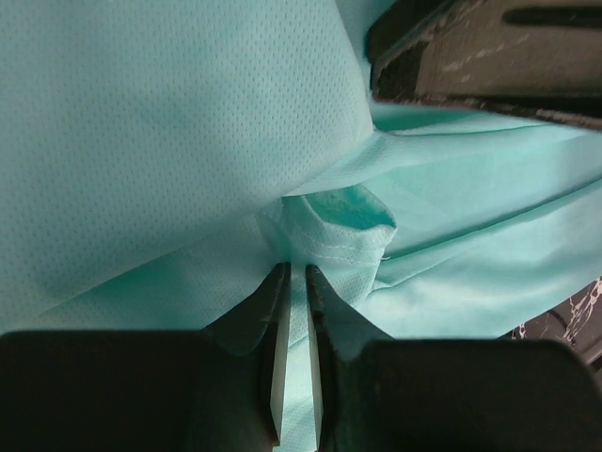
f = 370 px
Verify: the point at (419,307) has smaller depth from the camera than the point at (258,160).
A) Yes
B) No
B

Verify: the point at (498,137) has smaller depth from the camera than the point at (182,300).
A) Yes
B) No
B

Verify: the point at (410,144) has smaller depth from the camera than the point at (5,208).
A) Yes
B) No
B

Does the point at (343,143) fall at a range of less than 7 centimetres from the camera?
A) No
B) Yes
A

